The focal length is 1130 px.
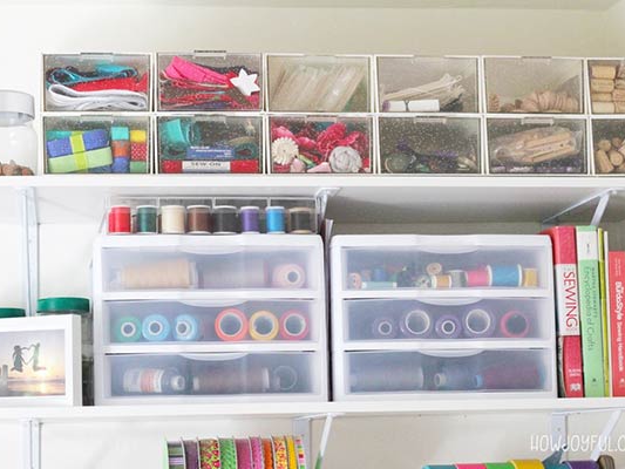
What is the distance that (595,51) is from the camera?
2.16 meters

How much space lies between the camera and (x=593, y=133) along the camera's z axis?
5.99 ft

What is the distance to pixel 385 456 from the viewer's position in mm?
2036

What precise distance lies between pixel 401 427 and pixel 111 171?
71 centimetres

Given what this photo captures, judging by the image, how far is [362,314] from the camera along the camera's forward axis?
177cm

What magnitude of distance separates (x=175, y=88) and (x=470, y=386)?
2.16 ft

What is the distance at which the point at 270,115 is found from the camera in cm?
178

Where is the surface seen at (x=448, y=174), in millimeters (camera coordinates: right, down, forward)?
(214, -95, 1790)

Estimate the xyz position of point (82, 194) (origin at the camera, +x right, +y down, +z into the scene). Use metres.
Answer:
(-0.36, -0.06, 1.76)

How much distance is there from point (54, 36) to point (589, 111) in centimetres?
97

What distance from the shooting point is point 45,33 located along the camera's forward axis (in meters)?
2.08

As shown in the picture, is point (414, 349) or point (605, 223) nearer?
point (414, 349)

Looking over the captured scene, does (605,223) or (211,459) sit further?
(605,223)

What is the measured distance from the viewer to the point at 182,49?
2096 millimetres

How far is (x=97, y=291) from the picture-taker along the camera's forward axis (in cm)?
173

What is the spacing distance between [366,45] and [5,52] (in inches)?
26.2

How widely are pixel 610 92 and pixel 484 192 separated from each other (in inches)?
10.8

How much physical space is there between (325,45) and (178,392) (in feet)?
2.45

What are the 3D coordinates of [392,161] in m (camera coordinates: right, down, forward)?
(0.13, -0.12, 1.79)

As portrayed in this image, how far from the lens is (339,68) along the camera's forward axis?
5.93ft
